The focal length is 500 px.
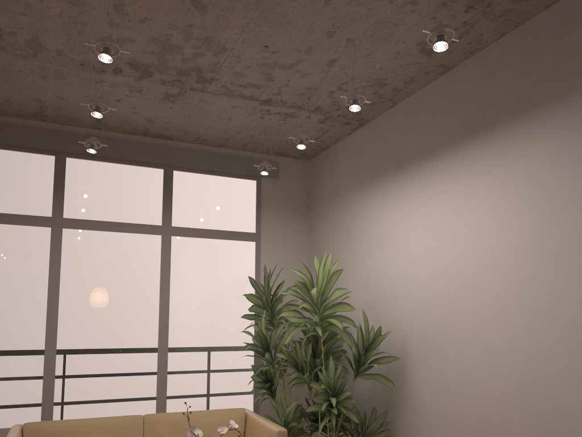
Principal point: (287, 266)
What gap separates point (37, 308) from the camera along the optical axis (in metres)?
4.60

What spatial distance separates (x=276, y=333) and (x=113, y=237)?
1.86m

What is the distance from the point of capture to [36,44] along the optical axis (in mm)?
3405

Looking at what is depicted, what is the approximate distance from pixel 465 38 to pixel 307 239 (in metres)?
2.92

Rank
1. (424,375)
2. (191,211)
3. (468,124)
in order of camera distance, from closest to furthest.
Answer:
(468,124) < (424,375) < (191,211)

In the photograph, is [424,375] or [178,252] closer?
[424,375]

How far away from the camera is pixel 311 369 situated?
4336 millimetres

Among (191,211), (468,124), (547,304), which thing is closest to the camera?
(547,304)

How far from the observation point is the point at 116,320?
16.0 feet

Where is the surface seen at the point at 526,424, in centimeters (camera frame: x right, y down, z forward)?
(141, 93, 297)

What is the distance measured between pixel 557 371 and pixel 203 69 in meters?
3.10

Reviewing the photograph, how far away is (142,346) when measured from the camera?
494 cm

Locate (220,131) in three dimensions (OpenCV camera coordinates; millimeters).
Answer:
(-663, -1346, 4966)

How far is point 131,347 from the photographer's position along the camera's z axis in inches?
193

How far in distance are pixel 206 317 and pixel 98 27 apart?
9.55 feet

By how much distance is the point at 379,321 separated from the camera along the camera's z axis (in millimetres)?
4404

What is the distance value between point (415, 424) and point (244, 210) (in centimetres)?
285

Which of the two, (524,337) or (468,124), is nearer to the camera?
(524,337)

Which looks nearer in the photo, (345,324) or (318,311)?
(318,311)

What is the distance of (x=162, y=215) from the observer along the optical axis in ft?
16.8

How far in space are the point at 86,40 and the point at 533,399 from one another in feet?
11.9

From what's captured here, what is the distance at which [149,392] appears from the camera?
4929mm

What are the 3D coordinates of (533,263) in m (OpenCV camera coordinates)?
(1.46, -0.02, 2.98)
